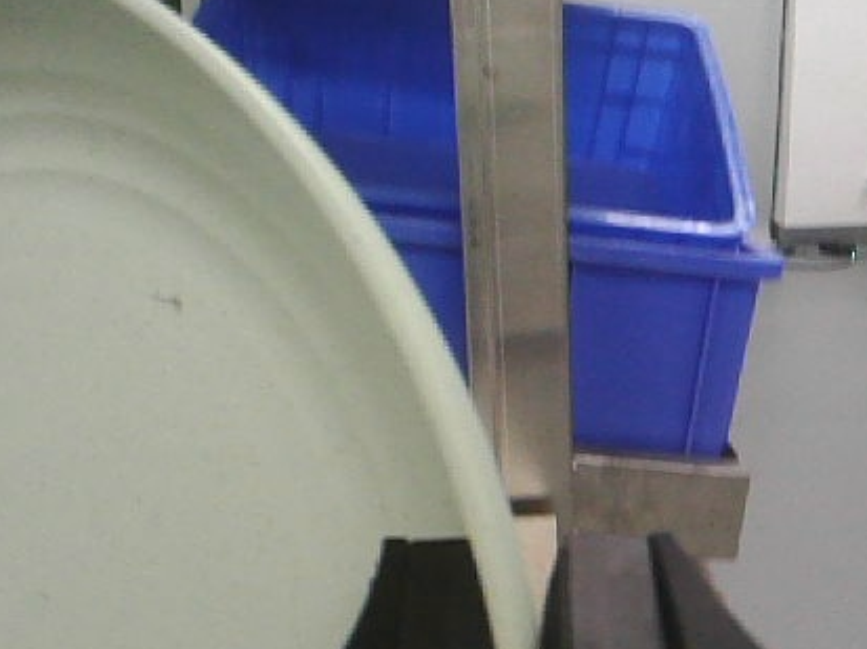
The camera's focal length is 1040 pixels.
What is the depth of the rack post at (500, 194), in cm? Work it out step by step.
Physical size ~ 6.1 cm
Edges: (461, 196), (564, 191)
Size in pixels = sqrt((564 - 461)**2 + (196 - 191)**2) = 103 px
Depth = focal length * physical size / size in pixels = 1040 * 6.1 / 103 = 61.6 cm
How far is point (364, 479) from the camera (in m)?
0.133
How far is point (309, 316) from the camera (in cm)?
13.4
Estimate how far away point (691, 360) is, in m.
0.718
